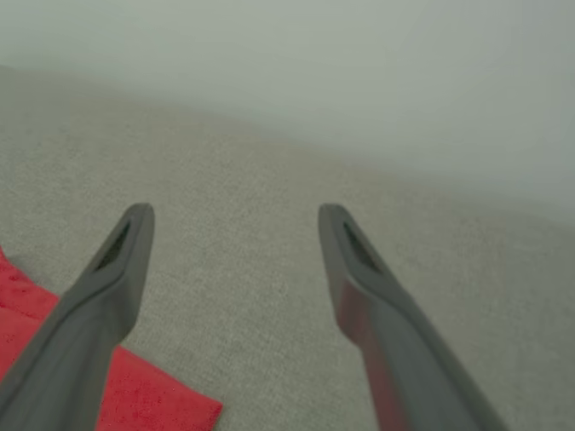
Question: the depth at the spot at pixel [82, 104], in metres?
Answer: 0.484 metres

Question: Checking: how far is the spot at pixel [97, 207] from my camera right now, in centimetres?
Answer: 35.3 centimetres

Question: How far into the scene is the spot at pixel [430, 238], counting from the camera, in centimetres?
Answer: 37.3 centimetres

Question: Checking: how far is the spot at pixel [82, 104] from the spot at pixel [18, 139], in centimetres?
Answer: 9.6 centimetres

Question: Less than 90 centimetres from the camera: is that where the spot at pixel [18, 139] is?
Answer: yes

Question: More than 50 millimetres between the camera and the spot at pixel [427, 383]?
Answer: yes

